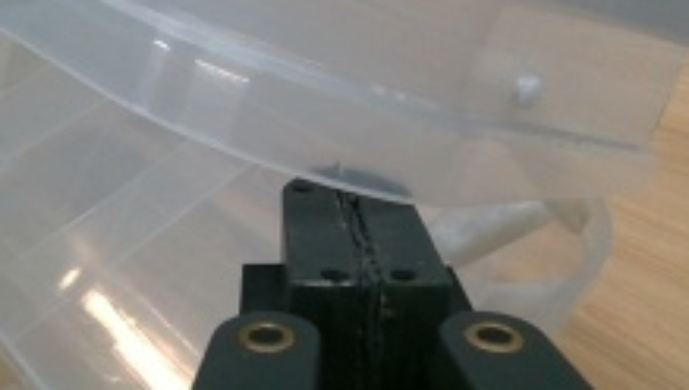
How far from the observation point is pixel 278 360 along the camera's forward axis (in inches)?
2.74

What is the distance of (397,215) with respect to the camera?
11.0 cm

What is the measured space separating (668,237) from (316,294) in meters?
0.313

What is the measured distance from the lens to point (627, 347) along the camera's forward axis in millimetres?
307

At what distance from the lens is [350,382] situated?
0.085 metres

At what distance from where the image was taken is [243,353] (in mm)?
71

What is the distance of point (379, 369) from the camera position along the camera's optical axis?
0.084 meters

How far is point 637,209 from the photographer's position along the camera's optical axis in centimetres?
36.6

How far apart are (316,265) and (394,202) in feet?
0.121

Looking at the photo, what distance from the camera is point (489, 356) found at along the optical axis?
7.2 centimetres

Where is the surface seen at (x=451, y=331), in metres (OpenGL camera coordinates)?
(0.012, -0.015, -0.077)

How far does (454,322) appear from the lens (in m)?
0.079

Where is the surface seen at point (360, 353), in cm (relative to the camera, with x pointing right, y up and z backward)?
(0.2, -2.0, -8.5)

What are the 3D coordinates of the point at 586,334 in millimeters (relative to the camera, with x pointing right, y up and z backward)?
(105, -61, -312)
